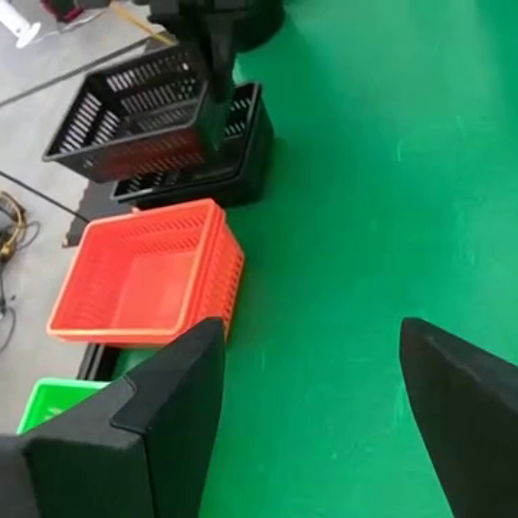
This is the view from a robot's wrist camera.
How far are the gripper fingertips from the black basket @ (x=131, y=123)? 0.436 meters
